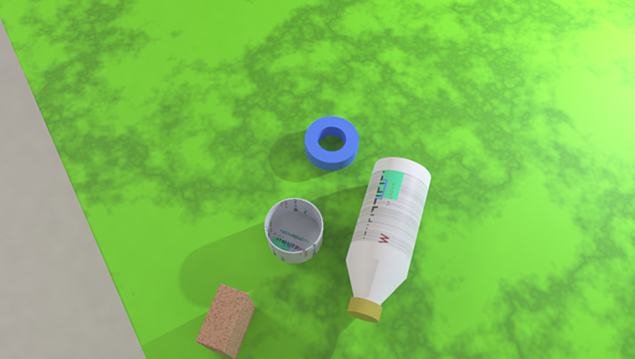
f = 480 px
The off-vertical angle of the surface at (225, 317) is 90°.
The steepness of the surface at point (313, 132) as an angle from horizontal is 1°.
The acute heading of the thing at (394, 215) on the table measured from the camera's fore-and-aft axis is 17°.
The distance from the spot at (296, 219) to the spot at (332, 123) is 117 mm.
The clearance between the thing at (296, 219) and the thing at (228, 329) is 53 mm.
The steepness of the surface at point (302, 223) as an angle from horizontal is 0°.
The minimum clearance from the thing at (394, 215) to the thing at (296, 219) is 29 mm.
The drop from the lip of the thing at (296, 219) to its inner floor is 33 mm.
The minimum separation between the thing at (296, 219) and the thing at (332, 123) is 56 mm.
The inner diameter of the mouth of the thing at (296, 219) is 55 mm.
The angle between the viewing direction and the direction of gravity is 26°.
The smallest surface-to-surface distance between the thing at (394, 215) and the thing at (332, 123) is 29 mm.
